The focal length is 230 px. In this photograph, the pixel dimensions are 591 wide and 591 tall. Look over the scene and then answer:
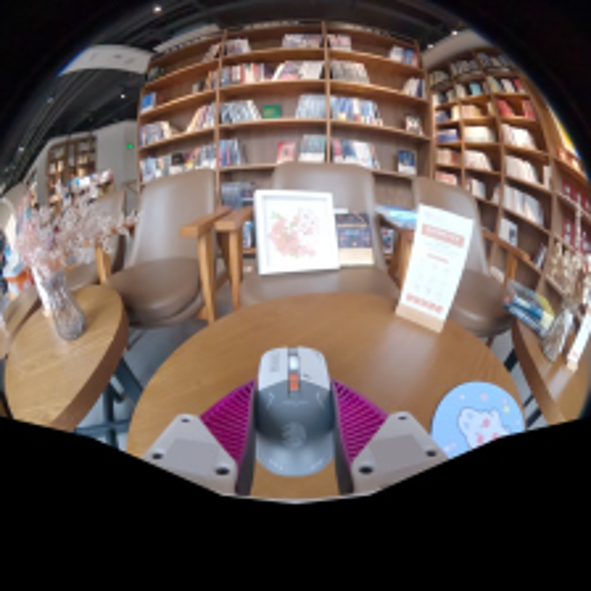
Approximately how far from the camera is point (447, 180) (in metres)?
2.479

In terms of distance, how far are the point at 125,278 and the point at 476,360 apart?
115.9 cm

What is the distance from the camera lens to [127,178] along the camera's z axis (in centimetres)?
392.4

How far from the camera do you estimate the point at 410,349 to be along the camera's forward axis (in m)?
0.345

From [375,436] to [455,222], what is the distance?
362 mm

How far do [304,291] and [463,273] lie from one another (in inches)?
30.84

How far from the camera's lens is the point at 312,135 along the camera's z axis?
1434 mm

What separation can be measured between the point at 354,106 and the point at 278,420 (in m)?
1.923

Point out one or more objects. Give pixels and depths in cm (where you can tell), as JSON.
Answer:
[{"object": "tilted sign card", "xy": [434, 267], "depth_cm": 35.6}, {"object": "round wooden table", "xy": [344, 333], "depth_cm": 38.5}, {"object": "framed picture card", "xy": [296, 230], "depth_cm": 79.0}, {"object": "round light-blue mouse mat", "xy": [478, 418]}, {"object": "grey computer mouse", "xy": [294, 415], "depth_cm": 11.9}]

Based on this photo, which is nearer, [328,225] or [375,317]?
[375,317]

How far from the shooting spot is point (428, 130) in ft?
4.170

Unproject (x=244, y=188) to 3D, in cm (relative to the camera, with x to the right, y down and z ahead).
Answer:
(-40.4, -82.8, 164.4)

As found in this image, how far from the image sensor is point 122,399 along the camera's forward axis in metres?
0.709

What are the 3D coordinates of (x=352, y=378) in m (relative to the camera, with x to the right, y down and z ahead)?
(0.079, 0.117, 0.300)

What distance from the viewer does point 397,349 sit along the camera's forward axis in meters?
0.346

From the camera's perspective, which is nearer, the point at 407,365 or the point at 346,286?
the point at 407,365

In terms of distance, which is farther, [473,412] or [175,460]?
[473,412]

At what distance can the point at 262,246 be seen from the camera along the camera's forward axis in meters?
0.760
